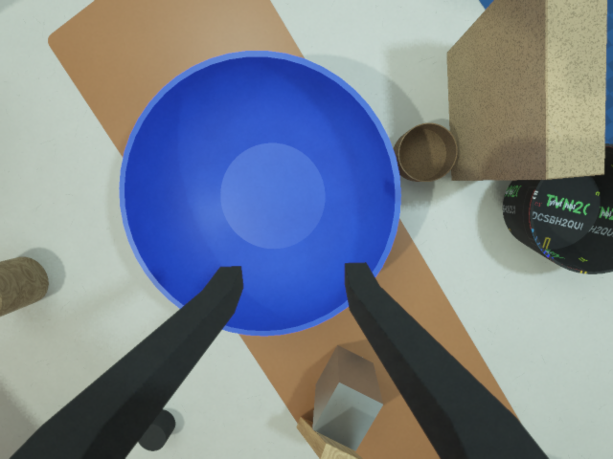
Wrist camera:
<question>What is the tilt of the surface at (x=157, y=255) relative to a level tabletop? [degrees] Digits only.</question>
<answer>78</answer>
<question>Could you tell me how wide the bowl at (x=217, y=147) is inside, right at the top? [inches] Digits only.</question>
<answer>9.1</answer>
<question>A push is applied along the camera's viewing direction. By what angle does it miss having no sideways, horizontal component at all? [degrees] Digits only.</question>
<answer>9</answer>
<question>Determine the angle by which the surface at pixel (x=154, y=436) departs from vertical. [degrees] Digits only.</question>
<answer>90</answer>
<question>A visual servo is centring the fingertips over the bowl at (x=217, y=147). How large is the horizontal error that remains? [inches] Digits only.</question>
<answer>2.1</answer>
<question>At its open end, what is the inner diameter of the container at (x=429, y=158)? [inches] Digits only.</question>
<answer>2.1</answer>
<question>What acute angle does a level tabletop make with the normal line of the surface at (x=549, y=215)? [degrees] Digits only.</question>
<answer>90</answer>
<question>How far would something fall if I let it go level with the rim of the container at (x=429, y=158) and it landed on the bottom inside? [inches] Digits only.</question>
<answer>1.1</answer>
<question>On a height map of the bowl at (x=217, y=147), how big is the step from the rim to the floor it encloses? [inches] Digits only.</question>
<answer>3.2</answer>
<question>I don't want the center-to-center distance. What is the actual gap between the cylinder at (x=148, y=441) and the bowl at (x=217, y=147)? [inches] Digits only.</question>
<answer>7.1</answer>
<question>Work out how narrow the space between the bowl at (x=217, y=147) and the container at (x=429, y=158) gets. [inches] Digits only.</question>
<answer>1.0</answer>
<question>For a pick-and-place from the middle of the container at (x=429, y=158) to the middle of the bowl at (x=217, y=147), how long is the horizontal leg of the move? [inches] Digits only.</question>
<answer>6.3</answer>
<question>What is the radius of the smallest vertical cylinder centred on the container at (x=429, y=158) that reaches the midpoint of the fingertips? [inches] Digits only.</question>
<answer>5.1</answer>
